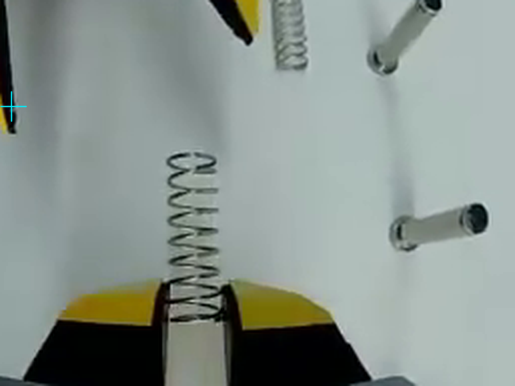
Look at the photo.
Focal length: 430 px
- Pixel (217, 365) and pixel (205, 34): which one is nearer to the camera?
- Going with pixel (217, 365).
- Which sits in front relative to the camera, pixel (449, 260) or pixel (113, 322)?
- Pretty sure it's pixel (113, 322).
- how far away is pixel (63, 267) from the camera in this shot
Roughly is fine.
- Its depth is about 17 centimetres.
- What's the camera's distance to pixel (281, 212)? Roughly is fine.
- I'd estimate 20 centimetres.
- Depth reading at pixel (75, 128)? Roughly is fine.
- Somewhere near 19 centimetres.
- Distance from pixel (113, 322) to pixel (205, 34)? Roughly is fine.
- I'd say 16 centimetres.
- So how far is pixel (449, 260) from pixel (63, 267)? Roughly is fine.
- Roughly 19 centimetres.
